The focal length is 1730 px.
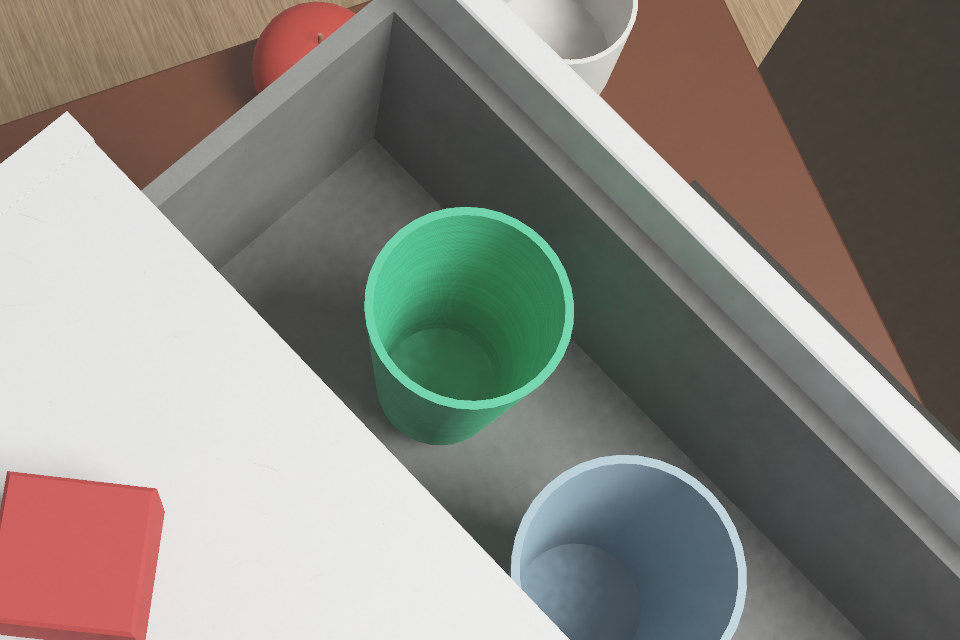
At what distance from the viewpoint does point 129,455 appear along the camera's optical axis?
0.514m

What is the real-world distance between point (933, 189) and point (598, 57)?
49.7cm

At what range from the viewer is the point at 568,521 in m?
0.650

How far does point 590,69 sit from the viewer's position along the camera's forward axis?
1.053m

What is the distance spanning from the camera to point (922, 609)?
62.4cm

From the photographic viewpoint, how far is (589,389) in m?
0.707

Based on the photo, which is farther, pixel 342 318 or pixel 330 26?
pixel 330 26

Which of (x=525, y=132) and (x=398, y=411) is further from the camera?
(x=398, y=411)

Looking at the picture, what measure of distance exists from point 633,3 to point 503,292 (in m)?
0.452

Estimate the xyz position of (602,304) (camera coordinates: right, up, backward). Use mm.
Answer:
(46, 6, -656)

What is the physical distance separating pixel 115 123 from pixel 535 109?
0.546 meters

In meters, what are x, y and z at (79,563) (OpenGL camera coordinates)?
(-0.107, -0.065, -0.464)

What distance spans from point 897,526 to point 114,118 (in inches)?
25.53

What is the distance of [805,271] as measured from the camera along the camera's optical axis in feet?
3.641

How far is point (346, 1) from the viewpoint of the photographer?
205.5 centimetres

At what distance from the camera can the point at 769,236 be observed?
1113mm

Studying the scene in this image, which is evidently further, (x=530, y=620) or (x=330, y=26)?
(x=330, y=26)
